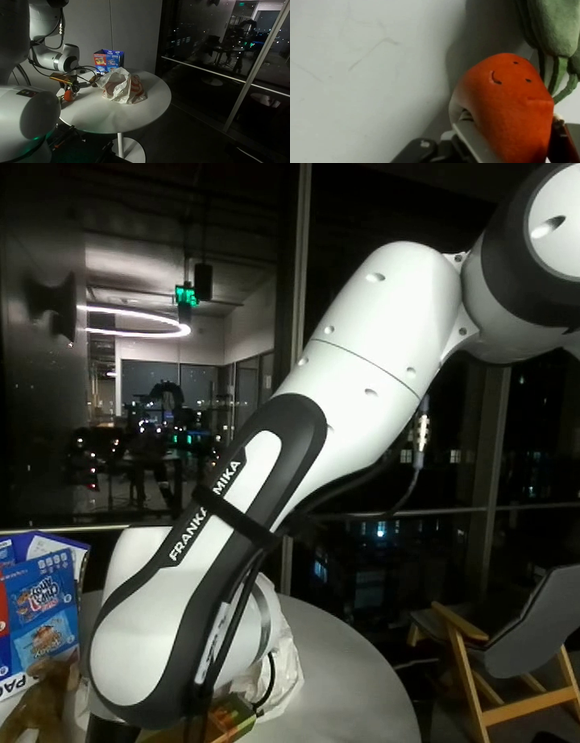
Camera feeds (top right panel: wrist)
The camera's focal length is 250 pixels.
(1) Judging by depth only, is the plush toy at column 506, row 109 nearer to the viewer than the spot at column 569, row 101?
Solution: yes
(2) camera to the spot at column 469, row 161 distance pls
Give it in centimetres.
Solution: 9.7 centimetres
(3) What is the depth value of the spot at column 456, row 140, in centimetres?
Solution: 12.0 centimetres
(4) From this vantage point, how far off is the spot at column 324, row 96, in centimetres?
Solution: 19.2 centimetres
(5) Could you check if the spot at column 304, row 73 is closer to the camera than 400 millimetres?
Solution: yes
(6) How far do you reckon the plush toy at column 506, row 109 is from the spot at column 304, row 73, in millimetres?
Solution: 143 millimetres
